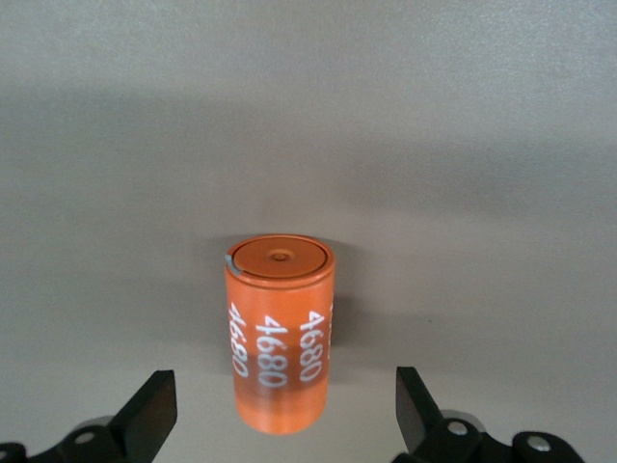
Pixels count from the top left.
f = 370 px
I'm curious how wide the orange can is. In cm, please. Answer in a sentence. In reality, the orange can is 4.1 cm wide.
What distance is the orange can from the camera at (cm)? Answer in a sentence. Looking through the camera, the orange can is about 14.3 cm away.
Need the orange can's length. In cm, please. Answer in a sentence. The real-world length of the orange can comes to approximately 8.7 cm.
